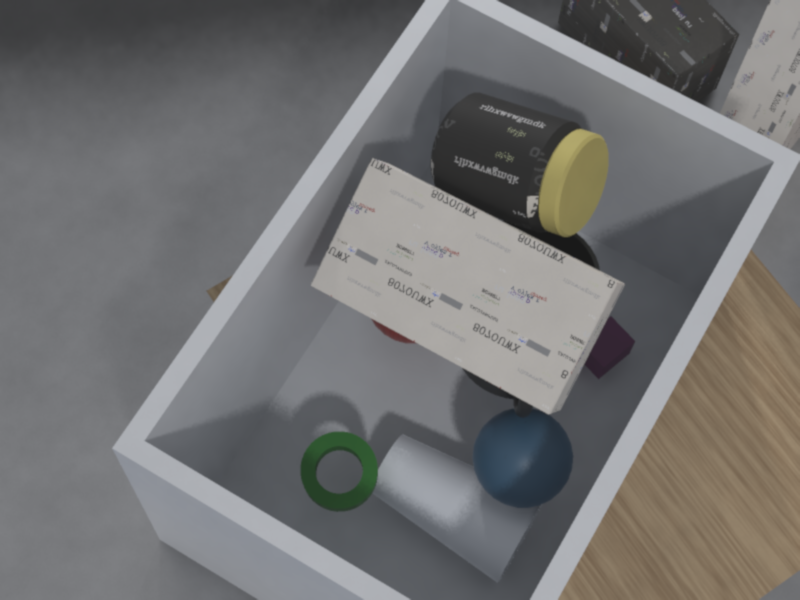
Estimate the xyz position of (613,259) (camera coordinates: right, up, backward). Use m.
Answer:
(0.164, 0.031, -1.141)

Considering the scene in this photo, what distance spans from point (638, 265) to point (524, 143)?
0.250 metres

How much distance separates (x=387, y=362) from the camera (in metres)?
1.104

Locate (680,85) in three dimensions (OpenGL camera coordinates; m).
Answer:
(0.215, 0.164, -1.137)

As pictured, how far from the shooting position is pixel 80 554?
3.434 ft

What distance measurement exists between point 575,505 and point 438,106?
0.308 meters

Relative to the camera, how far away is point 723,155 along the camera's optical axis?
3.136 ft

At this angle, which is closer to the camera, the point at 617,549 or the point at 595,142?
the point at 595,142

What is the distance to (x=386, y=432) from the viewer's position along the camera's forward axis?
1.083 meters

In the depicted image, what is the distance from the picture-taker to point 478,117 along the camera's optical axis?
0.944 meters

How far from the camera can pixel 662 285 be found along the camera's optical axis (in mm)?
1134

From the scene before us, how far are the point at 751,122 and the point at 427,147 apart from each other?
0.798 ft

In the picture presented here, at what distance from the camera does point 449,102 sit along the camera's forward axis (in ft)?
3.579

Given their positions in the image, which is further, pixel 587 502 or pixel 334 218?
pixel 334 218

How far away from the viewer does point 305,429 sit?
3.552 feet

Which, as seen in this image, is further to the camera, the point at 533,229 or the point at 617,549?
the point at 617,549

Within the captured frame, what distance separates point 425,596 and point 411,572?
19 millimetres

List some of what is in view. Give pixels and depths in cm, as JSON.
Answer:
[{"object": "block", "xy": [609, 348], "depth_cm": 108.5}]
